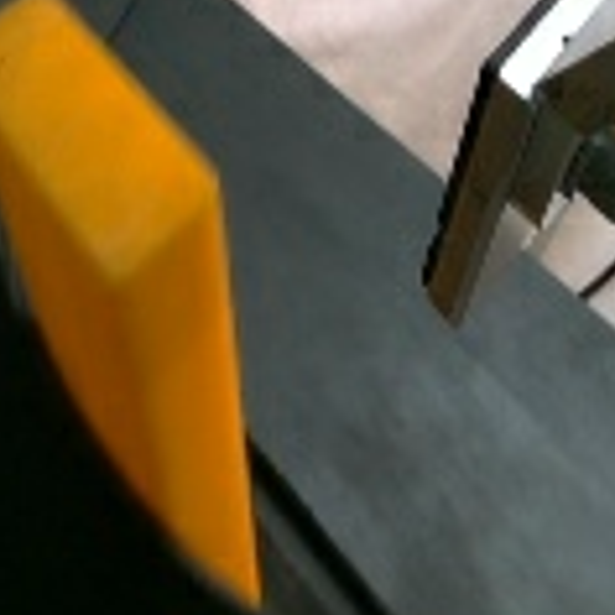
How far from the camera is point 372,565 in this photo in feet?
1.249

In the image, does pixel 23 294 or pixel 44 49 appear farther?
pixel 23 294

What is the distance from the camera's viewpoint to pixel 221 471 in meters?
0.167

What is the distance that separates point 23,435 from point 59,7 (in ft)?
0.242

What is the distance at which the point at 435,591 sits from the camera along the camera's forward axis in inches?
14.88

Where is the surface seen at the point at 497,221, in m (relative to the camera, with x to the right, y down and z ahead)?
(0.028, -0.010, 0.124)

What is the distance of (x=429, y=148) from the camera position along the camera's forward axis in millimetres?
628

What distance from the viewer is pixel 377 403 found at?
16.75 inches

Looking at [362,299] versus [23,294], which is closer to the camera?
[23,294]

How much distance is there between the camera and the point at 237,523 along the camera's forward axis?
185 millimetres

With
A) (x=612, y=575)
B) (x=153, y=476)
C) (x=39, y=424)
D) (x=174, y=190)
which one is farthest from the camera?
(x=612, y=575)

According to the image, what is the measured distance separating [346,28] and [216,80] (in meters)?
0.158

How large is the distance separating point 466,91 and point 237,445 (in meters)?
0.496

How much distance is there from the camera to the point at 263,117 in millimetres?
531

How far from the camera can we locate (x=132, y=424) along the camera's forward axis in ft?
0.468

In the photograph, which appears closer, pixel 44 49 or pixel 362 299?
pixel 44 49

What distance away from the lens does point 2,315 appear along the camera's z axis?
7.13 inches

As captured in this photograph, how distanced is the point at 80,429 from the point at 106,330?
5.0 cm

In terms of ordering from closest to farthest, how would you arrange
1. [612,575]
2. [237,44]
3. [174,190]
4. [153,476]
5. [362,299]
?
[174,190] → [153,476] → [612,575] → [362,299] → [237,44]

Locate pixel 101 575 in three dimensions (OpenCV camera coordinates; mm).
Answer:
(-42, 41, 164)

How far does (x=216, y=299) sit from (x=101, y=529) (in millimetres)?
53

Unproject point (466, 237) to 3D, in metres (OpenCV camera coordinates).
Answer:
(0.024, -0.008, 0.127)

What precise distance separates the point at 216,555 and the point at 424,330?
0.284m
